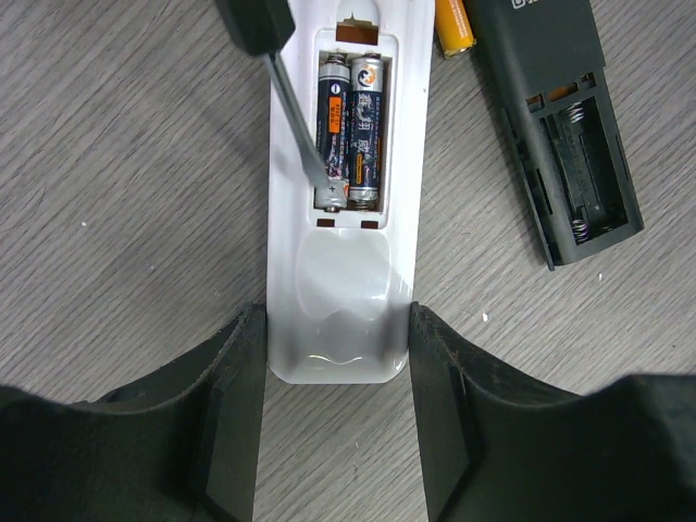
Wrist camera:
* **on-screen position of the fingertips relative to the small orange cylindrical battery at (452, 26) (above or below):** below
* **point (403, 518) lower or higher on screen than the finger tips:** lower
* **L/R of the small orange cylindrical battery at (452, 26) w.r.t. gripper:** right
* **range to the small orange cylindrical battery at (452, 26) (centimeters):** 13.7
